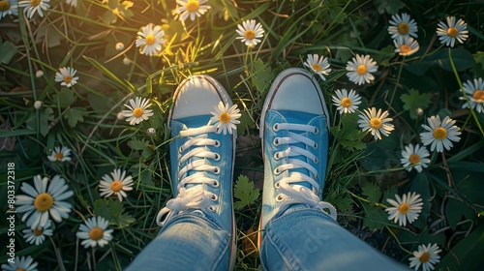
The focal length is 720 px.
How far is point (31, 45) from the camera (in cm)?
105.4
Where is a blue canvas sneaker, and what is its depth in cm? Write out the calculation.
Position in the image: (293, 145)
Edges: (258, 244), (297, 70)
Size in the image = √((297 − 258)² + (244 − 70)²) = 178 px
Physical size ≈ 25.5 cm
Distance from the camera = focal length × physical size / size in the image = 720 × 25.5 / 178 = 103.1 cm
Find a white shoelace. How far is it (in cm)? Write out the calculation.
Position in the image: (196, 178)
Edges: (162, 225), (208, 125)
Size in the image = √((208 − 162)² + (225 − 125)²) = 110 px
Physical size ≈ 15.2 cm
Distance from the camera = focal length × physical size / size in the image = 720 × 15.2 / 110 = 99.5 cm
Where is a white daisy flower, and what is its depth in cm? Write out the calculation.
Position in the image: (44, 201)
Edges: (18, 212), (68, 188)
Size in the image = √((68 − 18)² + (212 − 188)²) = 55 px
Physical size ≈ 7.6 cm
Distance from the camera = focal length × physical size / size in the image = 720 × 7.6 / 55 = 99.5 cm
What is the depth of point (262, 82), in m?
1.015
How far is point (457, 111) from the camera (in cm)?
104.8
